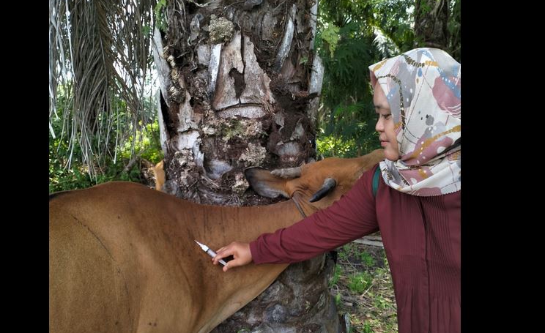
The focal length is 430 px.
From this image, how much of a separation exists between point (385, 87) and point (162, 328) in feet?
4.96

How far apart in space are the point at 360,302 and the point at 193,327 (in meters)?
2.29

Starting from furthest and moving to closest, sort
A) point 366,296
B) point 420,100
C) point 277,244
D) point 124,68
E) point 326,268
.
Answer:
point 366,296
point 124,68
point 326,268
point 277,244
point 420,100

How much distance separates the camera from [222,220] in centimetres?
232

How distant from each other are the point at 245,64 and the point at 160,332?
1.43 m

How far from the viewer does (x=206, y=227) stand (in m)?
2.29

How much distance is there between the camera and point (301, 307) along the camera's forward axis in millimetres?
2495

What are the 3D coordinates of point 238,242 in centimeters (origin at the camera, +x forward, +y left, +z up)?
(228, 18, -41)

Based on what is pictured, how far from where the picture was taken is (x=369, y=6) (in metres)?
8.25

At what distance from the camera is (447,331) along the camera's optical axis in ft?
6.01

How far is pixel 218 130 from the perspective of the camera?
2.36m

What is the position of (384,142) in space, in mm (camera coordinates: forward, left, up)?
(1940, -505, 109)

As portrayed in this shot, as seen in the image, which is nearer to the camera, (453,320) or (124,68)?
(453,320)

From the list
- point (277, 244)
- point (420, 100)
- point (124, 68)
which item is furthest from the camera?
point (124, 68)

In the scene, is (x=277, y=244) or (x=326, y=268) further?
(x=326, y=268)

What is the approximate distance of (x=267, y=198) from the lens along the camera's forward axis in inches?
98.2

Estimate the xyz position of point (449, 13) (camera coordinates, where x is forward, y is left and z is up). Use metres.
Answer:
(6.82, -2.81, 2.43)

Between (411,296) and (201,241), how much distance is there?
107 centimetres

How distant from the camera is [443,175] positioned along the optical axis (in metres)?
1.71

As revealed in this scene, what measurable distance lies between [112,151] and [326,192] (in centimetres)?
348

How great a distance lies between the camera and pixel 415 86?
172 cm

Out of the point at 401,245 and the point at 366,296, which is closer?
the point at 401,245

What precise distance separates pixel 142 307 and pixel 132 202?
503 millimetres
